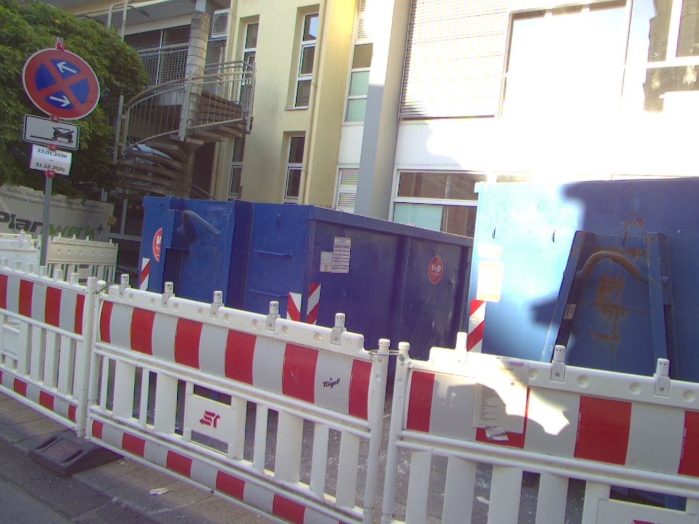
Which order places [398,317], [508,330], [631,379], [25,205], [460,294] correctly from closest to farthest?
[631,379]
[508,330]
[398,317]
[460,294]
[25,205]

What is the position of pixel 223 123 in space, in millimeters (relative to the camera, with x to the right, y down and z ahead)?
(-2406, -2583, 10365)

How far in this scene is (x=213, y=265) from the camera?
4.80 meters

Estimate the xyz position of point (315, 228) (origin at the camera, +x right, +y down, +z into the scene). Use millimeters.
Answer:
(-628, -617, 9971)

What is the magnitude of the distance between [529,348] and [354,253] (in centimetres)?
167

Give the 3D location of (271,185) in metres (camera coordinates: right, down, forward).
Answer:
(-1.82, -1.75, 12.61)

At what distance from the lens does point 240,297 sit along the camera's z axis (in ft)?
14.6

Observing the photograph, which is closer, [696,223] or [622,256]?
[696,223]

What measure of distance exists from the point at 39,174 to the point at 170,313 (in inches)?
288

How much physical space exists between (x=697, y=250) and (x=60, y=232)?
11243 mm

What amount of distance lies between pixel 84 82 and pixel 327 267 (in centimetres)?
292

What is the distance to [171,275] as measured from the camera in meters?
5.06

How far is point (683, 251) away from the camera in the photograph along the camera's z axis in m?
2.93

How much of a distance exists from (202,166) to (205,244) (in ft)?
35.3

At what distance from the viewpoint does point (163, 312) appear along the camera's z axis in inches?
199

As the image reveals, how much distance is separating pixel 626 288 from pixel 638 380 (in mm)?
559

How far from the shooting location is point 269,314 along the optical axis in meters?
4.26

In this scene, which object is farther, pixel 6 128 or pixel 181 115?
pixel 181 115

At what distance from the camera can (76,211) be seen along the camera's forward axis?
1127cm

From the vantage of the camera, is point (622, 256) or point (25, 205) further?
point (25, 205)

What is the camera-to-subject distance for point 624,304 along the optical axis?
3.15 m

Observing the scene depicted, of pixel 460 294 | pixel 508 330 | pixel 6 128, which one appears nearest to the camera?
pixel 508 330

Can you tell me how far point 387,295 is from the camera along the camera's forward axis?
4.89 metres
